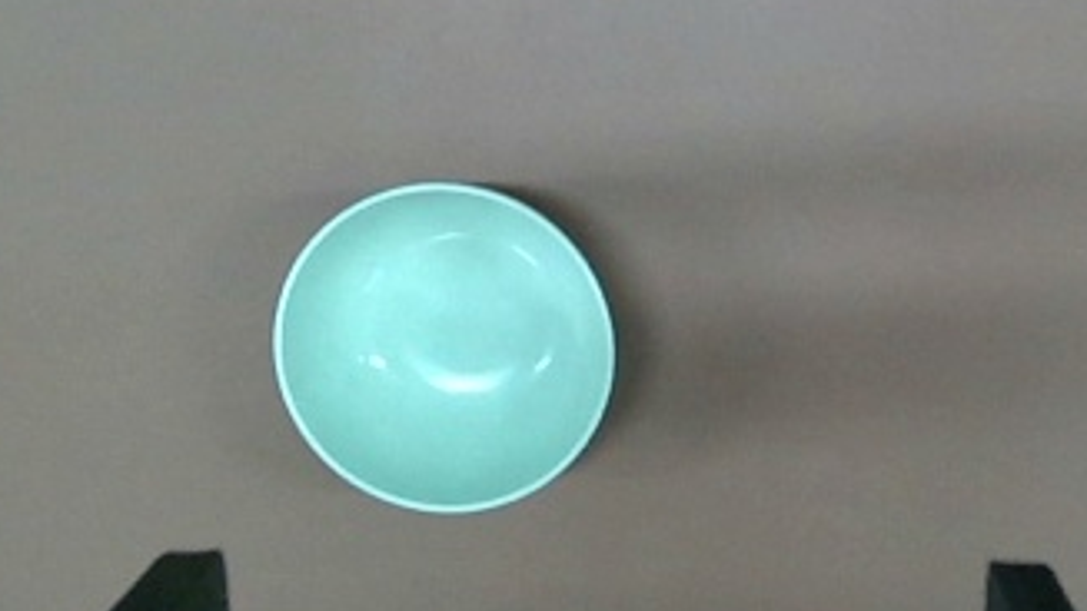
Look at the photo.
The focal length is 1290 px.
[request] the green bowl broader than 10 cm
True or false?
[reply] True.
